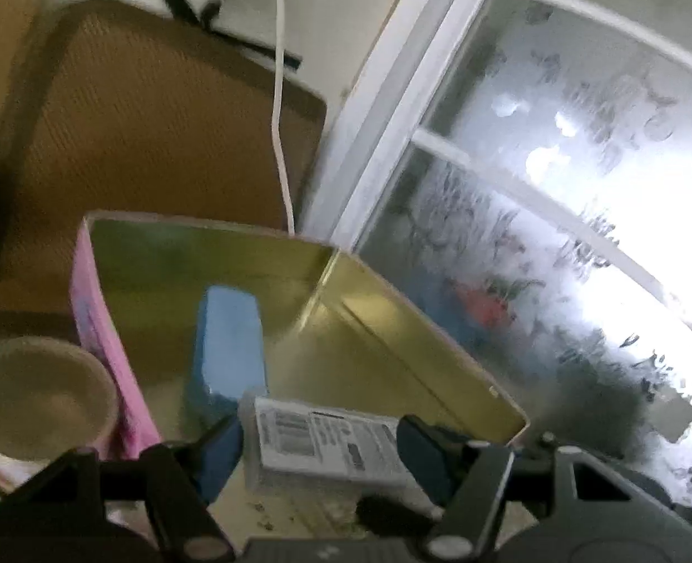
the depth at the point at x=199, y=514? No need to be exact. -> 0.06 meters
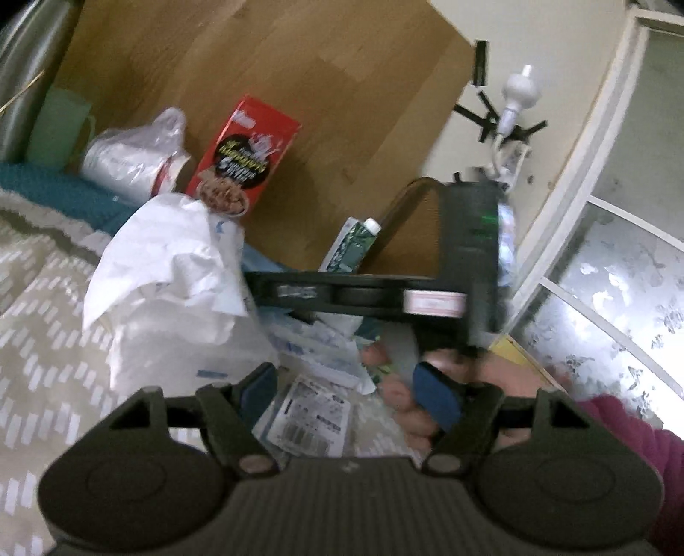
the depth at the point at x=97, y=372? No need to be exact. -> 0.12 meters
